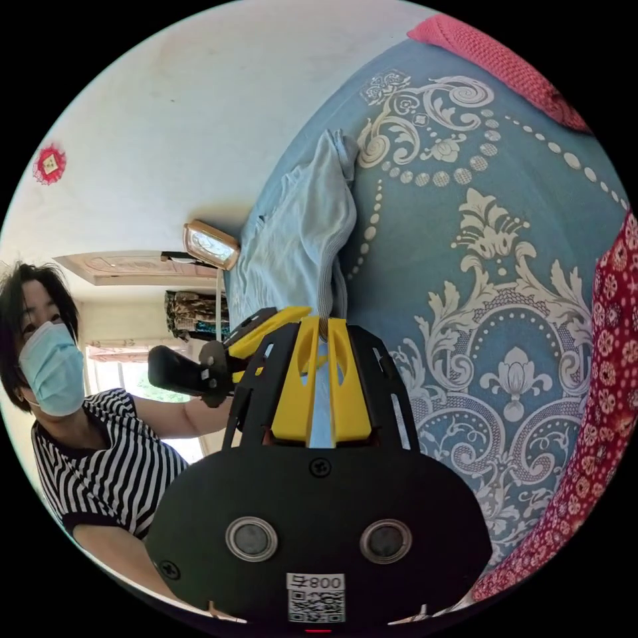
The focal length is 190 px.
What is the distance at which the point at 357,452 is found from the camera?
4.9cm

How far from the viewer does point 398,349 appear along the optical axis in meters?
0.225

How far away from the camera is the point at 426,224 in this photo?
18.4 cm

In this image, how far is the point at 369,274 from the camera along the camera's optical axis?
0.264 m

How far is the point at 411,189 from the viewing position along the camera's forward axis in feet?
0.631

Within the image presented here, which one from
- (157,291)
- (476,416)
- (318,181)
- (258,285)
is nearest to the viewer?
(476,416)

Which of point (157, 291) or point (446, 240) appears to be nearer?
point (446, 240)

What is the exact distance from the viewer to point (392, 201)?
220mm

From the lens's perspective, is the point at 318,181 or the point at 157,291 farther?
the point at 157,291

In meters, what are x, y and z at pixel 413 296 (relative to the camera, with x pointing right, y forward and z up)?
(0.107, 0.206, 0.032)

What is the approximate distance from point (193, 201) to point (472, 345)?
1216mm

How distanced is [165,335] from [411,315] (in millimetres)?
3964

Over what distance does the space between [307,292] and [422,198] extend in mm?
257

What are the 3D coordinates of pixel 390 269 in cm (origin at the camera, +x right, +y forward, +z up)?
(8.9, 23.3, 7.2)

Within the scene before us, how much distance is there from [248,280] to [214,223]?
2.126ft

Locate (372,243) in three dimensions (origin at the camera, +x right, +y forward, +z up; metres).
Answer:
(0.073, 0.257, 0.119)

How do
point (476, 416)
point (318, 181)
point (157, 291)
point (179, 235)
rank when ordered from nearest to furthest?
point (476, 416) → point (318, 181) → point (179, 235) → point (157, 291)

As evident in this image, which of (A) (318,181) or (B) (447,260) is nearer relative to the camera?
(B) (447,260)

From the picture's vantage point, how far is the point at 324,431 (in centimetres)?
35.3

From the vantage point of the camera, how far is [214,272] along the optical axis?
221.5 cm

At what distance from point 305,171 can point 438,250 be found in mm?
412

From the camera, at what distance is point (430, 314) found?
187 millimetres

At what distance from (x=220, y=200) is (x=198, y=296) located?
2.081 meters
